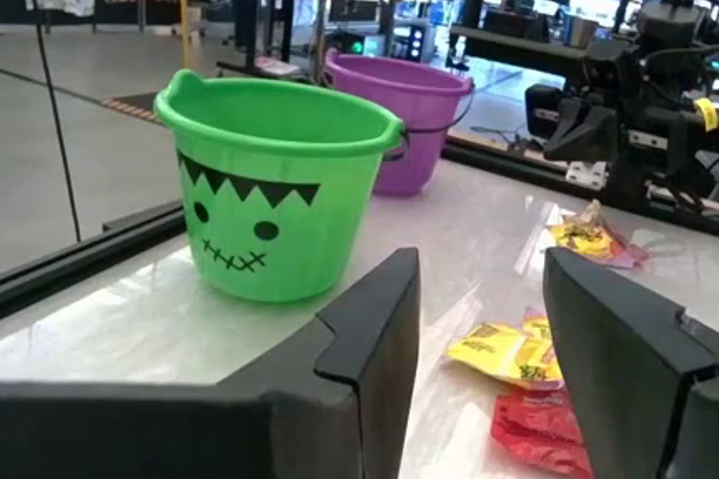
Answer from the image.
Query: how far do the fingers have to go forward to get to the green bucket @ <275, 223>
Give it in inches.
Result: Around 9.2in.
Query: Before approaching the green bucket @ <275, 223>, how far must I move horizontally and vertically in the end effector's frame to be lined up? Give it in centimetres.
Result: Left: 11.7cm, down: 9.1cm.
